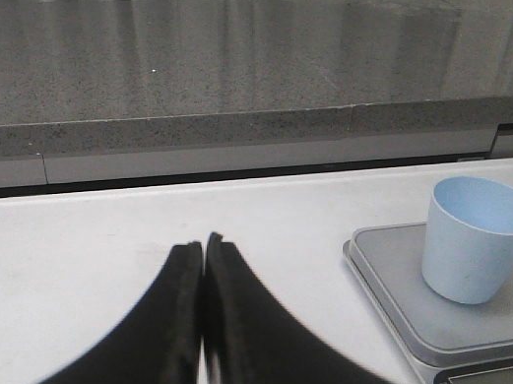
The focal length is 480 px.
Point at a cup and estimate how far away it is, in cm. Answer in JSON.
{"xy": [470, 253], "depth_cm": 35.6}
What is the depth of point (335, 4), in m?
1.057
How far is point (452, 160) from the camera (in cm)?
66.6
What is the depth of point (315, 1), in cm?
108.7
